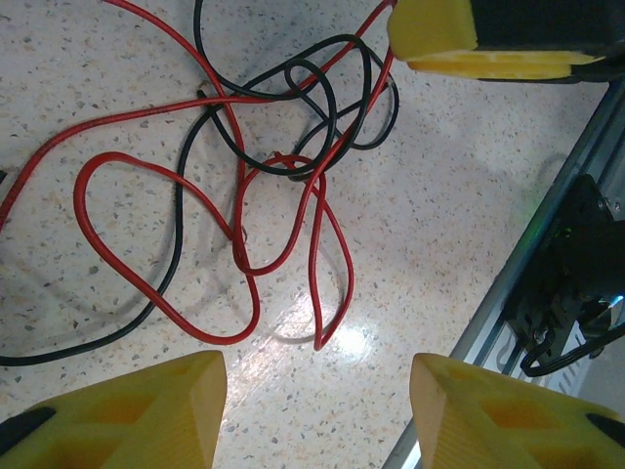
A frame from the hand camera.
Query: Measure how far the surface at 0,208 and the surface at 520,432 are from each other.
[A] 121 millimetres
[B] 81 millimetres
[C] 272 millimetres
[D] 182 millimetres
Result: D
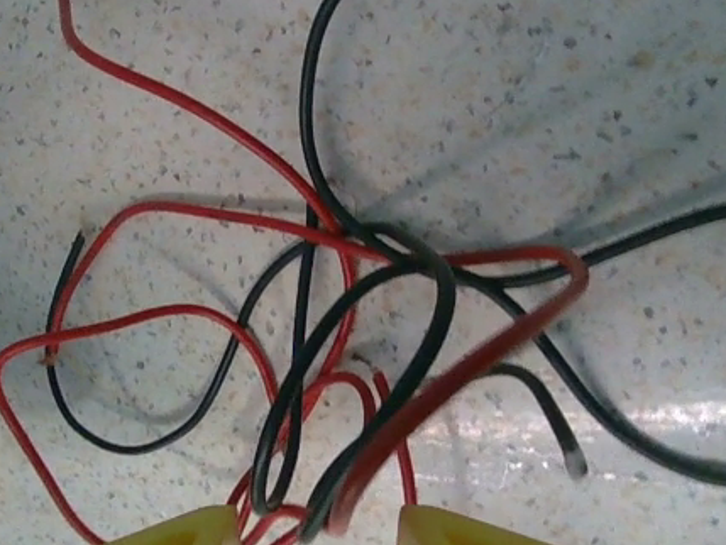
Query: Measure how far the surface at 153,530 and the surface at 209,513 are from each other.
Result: 8 millimetres
